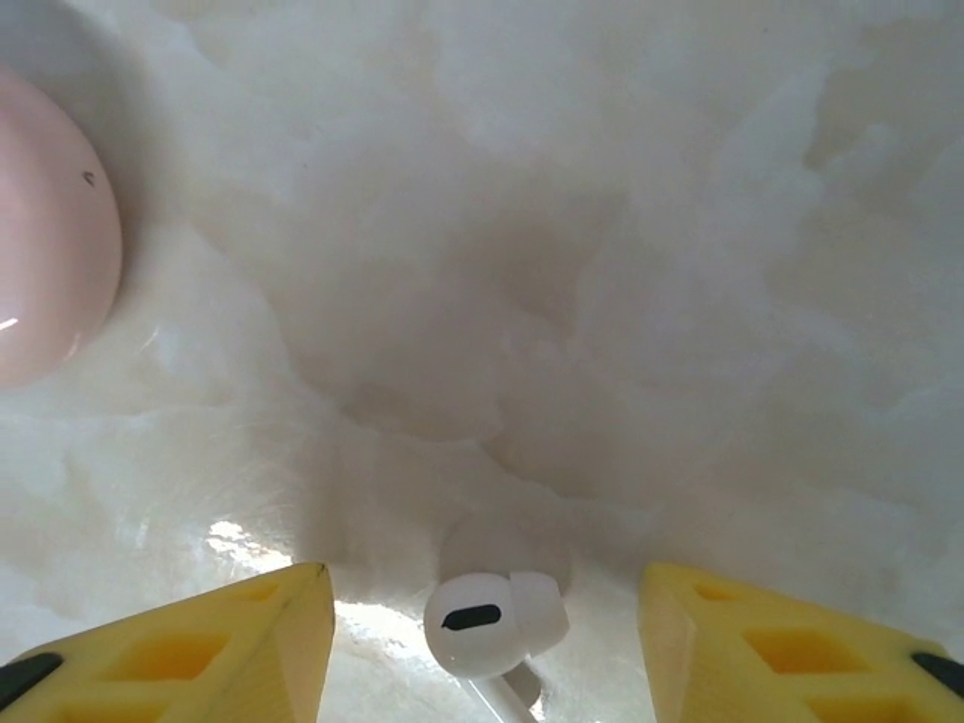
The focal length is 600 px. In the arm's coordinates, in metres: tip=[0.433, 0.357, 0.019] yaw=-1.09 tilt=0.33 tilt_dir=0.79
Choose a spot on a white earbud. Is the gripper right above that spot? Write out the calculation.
White earbud: at (490, 618)
Spot straight below the gripper: (486, 591)
Offset right in the image: about 0.000 m
Offset up in the image: about -0.001 m
Image right, in the arm's axes = (cos(yaw), sin(yaw)) = (cos(-1.09), sin(-1.09)) = (0.462, -0.887)
Image up, in the arm's axes = (-sin(yaw), cos(yaw)) = (0.887, 0.462)
Move = offset right * image right + offset up * image up = 0.000 * (0.462, -0.887) + (-0.001) * (0.887, 0.462) = (-0.001, 0.000) m
Target = tip + move = (0.433, 0.357) + (-0.001, 0.000) = (0.432, 0.357) m
Length of the move = sqrt((-0.001)^2 + 0.000^2) = 0.001 m
Lined up (within 0.02 m)? 0.001 < 0.02, so yes
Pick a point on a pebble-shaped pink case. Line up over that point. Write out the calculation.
Pebble-shaped pink case: at (45, 226)
Spot straight below the gripper: (486, 591)
Offset right in the image: about -0.059 m
Offset up in the image: about 0.056 m
Image right, in the arm's axes = (cos(yaw), sin(yaw)) = (cos(-1.09), sin(-1.09)) = (0.462, -0.887)
Image up, in the arm's axes = (-sin(yaw), cos(yaw)) = (0.887, 0.462)
Move = offset right * image right + offset up * image up = -0.059 * (0.462, -0.887) + 0.056 * (0.887, 0.462) = (0.022, 0.078) m
Target = tip + move = (0.433, 0.357) + (0.022, 0.078) = (0.455, 0.435) m
Length of the move = sqrt(0.022^2 + 0.078^2) = 0.081 m
Lined up already (within 0.02 m)? 0.081 >= 0.02, so no
